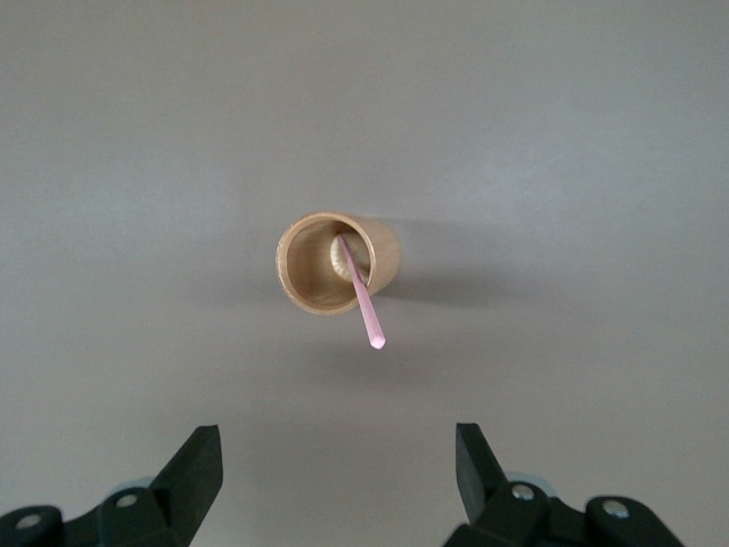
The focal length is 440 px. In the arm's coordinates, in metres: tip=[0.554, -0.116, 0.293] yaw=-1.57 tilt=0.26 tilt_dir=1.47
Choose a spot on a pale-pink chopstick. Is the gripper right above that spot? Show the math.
Pale-pink chopstick: pixel (373, 327)
Going straight down, the gripper lands at: (430, 307)
Error right in the picture ≈ -0.014 m
Error up in the picture ≈ 0.016 m, ignoring height (the point only appears below the landing spot because of the viewpoint)
Picture right, in the arm's axes = (cos(yaw), sin(yaw)) = (cos(-1.57), sin(-1.57)) = (0.001, -1.000)
Picture up, in the arm's axes = (-sin(yaw), cos(yaw)) = (1.000, 0.001)
Move = error right × picture right + error up × picture up = -0.014 × (0.001, -1.000) + 0.016 × (1.000, 0.001) = (0.016, 0.014) m
Goal = tip + move = (0.554, -0.116) + (0.016, 0.014) = (0.570, -0.102) m
Length of the move = √(0.016² + 0.014²) = 0.021 m
Lined up (within 0.02 m)? 0.021 ≥ 0.02, so no
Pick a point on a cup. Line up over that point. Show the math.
Cup: pixel (314, 278)
Going straight down, the gripper lands at: (430, 307)
Error right in the picture ≈ -0.105 m
Error up in the picture ≈ 0.033 m
Picture right, in the arm's axes = (cos(yaw), sin(yaw)) = (cos(-1.57), sin(-1.57)) = (0.001, -1.000)
Picture up, in the arm's axes = (-sin(yaw), cos(yaw)) = (1.000, 0.001)
Move = error right × picture right + error up × picture up = -0.105 × (0.001, -1.000) + 0.033 × (1.000, 0.001) = (0.033, 0.105) m
Goal = tip + move = (0.554, -0.116) + (0.033, 0.105) = (0.587, -0.011) m
Length of the move = √(0.033² + 0.105²) = 0.110 m
Lined up before moving (within 0.02 m)? 0.110 ≥ 0.02, so no
